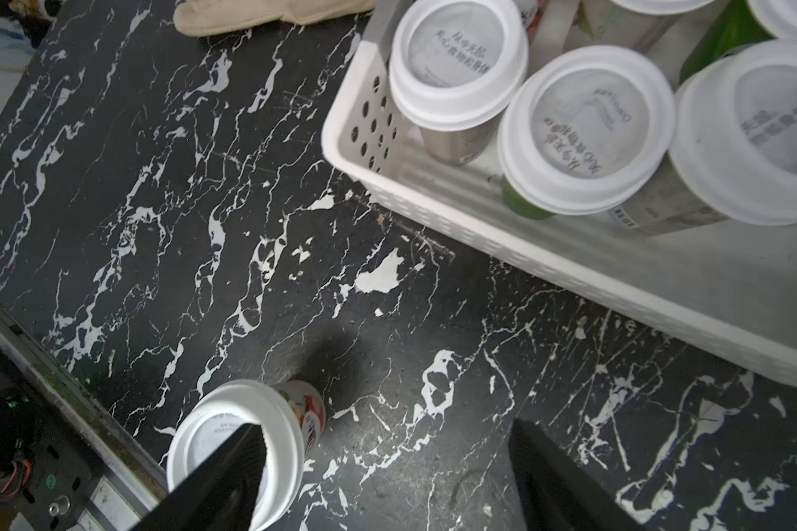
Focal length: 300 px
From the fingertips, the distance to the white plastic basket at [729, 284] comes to 23 centimeters.
